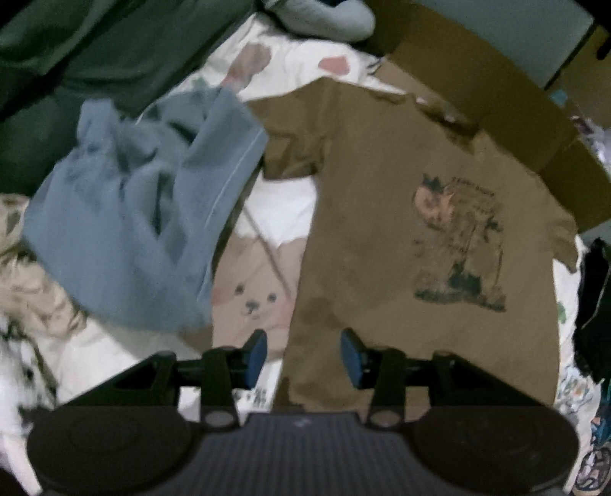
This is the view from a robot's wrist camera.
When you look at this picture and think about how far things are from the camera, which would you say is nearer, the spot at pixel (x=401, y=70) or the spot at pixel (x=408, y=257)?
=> I'd say the spot at pixel (x=408, y=257).
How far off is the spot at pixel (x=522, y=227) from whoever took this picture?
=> It's about 444mm away.
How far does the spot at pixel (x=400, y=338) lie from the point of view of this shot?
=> It's 336mm away.
